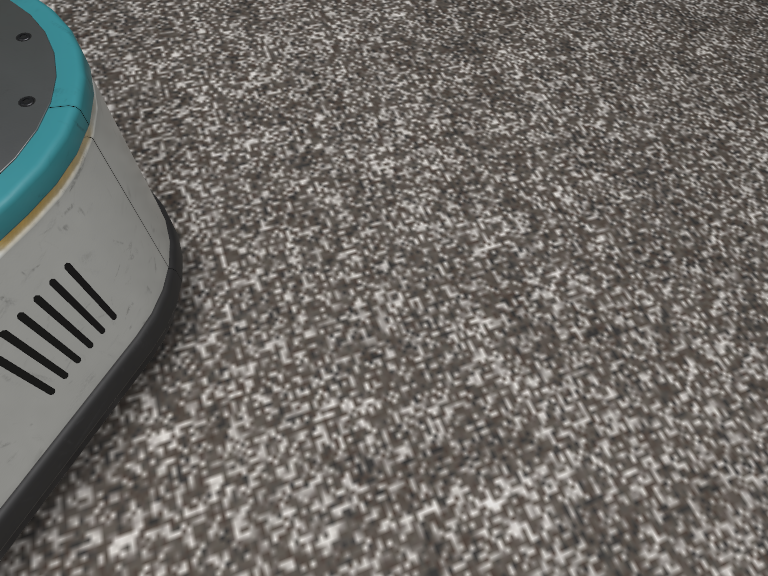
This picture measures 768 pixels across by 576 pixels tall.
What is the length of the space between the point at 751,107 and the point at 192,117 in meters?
0.790

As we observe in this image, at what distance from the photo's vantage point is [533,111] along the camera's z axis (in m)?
0.683

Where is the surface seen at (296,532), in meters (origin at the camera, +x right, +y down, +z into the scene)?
(-0.072, 0.201, 0.405)

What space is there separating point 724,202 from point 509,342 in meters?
0.364

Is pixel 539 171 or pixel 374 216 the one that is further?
pixel 539 171

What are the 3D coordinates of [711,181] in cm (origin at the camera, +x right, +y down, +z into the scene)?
(42.6, -13.8, 64.0)

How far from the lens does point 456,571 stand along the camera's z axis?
15.72 inches

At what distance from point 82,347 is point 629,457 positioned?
461mm

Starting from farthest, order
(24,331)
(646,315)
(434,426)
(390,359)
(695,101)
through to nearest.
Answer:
1. (695,101)
2. (646,315)
3. (390,359)
4. (434,426)
5. (24,331)

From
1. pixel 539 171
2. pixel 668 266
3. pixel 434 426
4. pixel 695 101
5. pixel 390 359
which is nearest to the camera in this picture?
pixel 434 426

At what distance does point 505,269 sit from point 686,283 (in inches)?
8.17

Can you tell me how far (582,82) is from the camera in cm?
72.2

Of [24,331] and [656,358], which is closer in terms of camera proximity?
[24,331]

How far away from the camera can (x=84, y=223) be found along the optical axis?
29.0cm

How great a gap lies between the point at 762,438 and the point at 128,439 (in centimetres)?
58.9

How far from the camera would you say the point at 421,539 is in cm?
40.9

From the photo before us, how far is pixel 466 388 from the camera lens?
477 millimetres

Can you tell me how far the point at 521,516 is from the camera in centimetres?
42.3

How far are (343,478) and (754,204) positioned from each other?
607 millimetres

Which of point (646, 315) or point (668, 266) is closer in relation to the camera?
point (646, 315)

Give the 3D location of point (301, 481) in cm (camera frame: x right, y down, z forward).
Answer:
(-7.1, 16.7, 42.4)

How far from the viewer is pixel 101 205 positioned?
30.3 centimetres

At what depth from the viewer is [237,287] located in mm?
513
